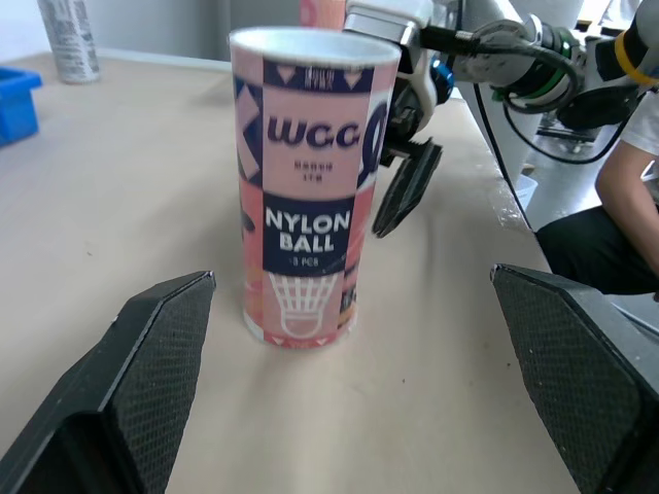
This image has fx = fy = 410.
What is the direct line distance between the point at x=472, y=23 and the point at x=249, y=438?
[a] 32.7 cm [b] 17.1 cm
[a]
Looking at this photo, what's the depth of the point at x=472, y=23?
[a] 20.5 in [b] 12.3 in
[b]
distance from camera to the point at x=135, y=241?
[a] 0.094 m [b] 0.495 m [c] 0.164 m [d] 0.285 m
[d]
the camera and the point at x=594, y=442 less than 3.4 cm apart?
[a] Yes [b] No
[b]
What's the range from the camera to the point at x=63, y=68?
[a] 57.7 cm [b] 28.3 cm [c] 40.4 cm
[a]
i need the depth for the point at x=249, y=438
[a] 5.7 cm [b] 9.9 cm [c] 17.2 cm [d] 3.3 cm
[c]
